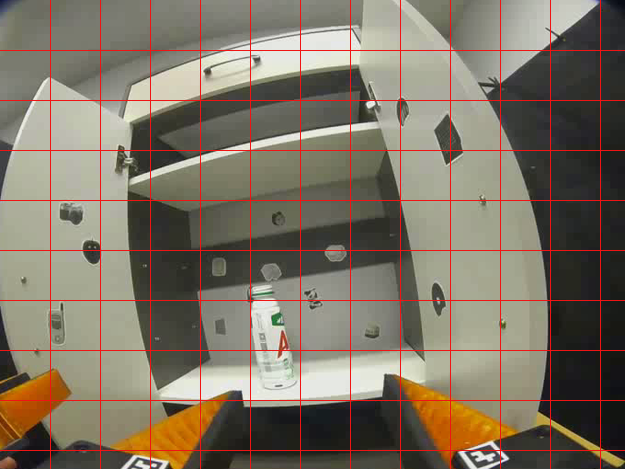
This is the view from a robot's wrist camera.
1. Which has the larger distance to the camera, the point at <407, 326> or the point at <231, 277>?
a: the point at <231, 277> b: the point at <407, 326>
a
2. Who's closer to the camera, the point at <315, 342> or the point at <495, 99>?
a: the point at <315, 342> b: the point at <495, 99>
a
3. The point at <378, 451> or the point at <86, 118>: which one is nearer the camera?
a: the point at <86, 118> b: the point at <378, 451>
a
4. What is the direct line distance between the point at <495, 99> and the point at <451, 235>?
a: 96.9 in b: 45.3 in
b
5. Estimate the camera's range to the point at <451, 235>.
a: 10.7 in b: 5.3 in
a
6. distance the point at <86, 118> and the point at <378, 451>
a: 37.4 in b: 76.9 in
a
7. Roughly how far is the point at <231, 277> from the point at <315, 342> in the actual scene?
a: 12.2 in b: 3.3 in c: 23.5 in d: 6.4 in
a
